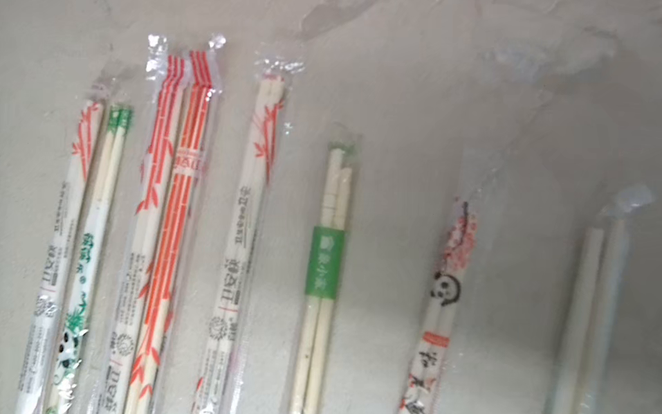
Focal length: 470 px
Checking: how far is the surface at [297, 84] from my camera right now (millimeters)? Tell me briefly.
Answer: In this image, the depth of the surface at [297, 84] is roughly 215 mm.
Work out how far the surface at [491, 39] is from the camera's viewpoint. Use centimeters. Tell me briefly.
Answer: In camera coordinates, the surface at [491, 39] has a depth of 21.0 cm.
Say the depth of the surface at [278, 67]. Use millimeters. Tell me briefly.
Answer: Measured from the camera, the surface at [278, 67] is 217 mm away.
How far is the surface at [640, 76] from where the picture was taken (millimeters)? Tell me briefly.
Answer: Relative to the camera, the surface at [640, 76] sits at a depth of 203 mm.
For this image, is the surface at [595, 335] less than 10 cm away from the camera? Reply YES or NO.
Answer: NO
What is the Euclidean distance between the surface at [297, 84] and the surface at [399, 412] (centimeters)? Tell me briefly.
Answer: The Euclidean distance from the surface at [297, 84] to the surface at [399, 412] measures 13.6 cm.
